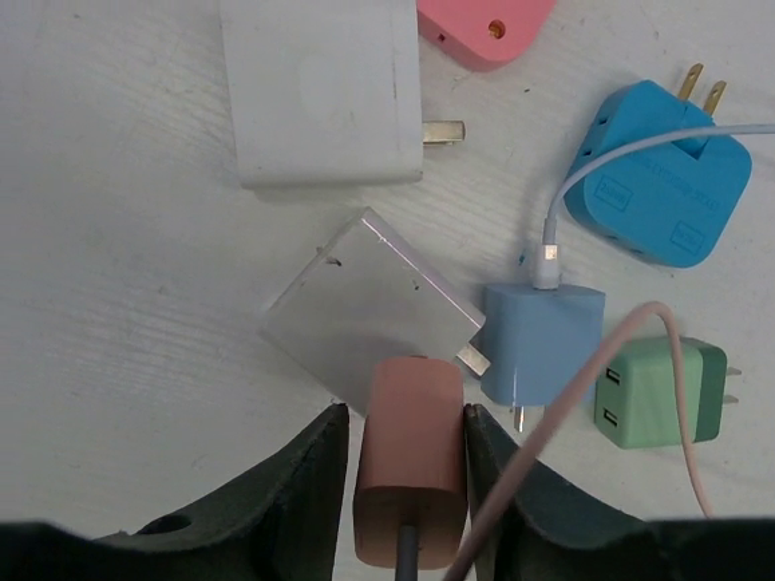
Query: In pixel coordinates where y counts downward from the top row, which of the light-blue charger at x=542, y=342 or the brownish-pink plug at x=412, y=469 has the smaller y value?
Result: The light-blue charger.
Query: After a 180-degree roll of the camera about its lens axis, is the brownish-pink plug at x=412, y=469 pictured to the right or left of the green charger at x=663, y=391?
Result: Right.
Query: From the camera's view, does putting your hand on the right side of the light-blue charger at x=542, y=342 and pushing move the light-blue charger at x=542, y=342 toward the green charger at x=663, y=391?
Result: No.
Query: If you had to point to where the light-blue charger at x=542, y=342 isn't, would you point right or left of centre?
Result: Left.
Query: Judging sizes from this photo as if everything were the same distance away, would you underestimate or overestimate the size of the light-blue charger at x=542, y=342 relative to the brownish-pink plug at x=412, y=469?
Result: Underestimate.
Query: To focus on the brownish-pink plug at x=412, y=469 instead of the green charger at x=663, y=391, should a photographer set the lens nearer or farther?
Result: Nearer.
